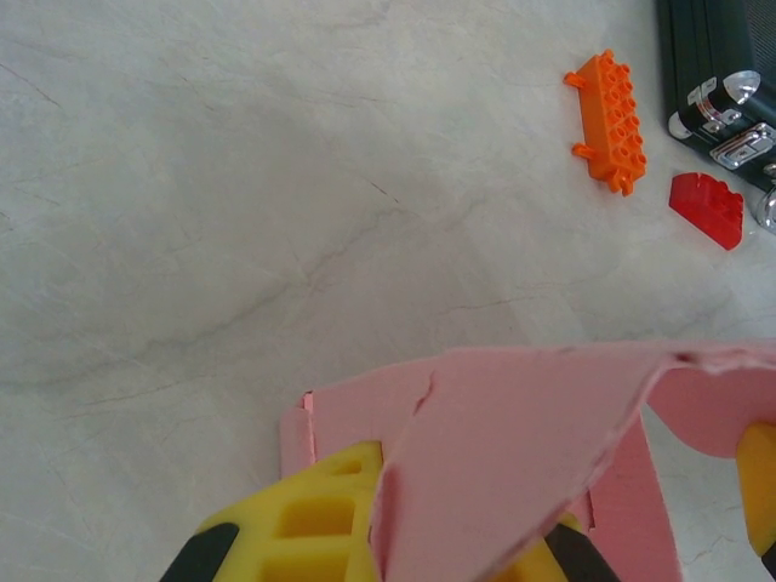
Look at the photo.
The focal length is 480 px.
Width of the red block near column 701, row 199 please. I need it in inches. 1.4
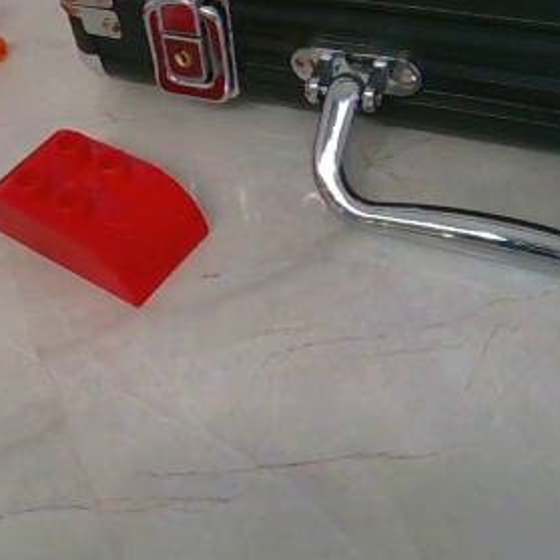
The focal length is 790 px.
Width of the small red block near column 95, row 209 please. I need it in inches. 1.4
